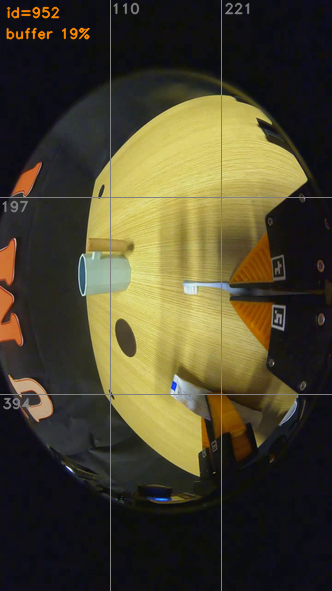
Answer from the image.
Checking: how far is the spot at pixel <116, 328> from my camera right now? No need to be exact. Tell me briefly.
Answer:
It's about 14 inches away.
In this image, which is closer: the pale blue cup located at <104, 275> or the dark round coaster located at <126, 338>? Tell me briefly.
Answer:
The pale blue cup is closest.
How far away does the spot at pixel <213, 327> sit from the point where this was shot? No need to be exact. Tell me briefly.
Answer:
About 7 inches from the camera.
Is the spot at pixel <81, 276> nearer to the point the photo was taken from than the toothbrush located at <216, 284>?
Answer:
no
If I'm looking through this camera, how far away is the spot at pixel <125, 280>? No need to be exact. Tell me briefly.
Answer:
About 11 inches.
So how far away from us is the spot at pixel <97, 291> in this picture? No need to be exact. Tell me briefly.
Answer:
About 9 inches.
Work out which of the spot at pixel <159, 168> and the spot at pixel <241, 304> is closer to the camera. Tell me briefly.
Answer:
The spot at pixel <241, 304> is nearer the lens.
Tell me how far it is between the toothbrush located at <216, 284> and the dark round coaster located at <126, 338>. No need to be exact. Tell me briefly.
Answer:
roughly 11 inches
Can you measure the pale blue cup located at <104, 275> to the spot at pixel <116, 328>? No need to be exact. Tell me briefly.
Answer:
Just about 7 inches.
